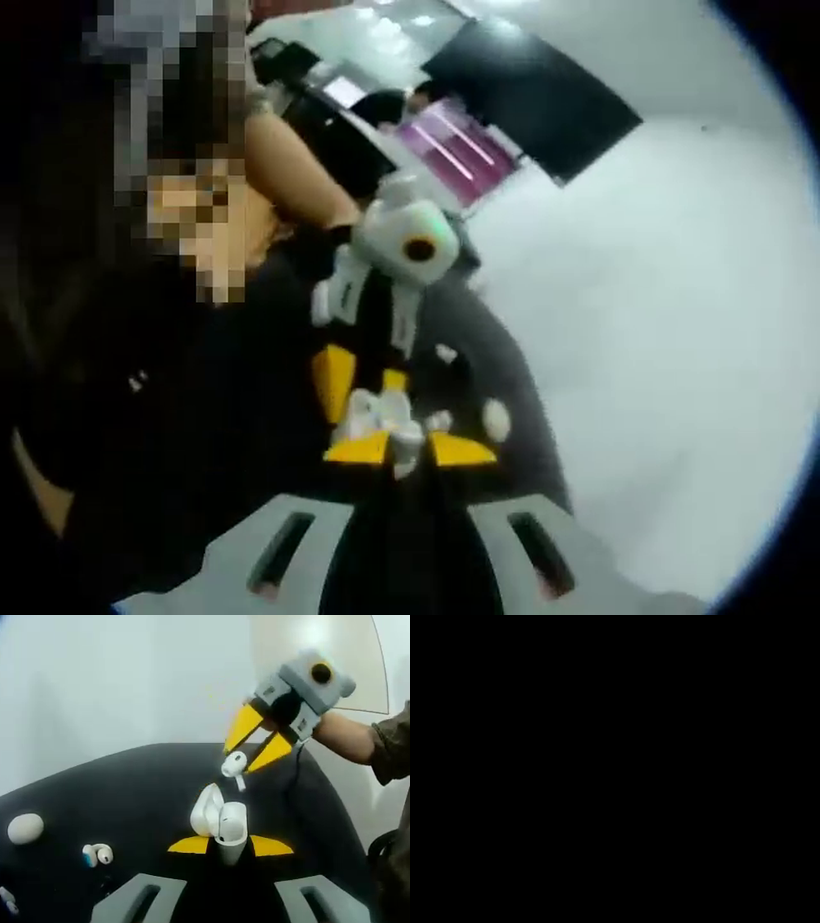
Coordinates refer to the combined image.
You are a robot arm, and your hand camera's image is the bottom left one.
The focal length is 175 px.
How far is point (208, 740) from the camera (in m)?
0.740
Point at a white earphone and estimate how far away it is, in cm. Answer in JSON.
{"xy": [234, 767], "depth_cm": 12.6}
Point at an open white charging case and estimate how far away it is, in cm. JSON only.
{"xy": [223, 825], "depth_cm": 10.2}
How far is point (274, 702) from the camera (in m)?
0.175
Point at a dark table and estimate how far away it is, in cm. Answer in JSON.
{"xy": [85, 791], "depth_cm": 22.3}
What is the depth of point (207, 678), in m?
0.672
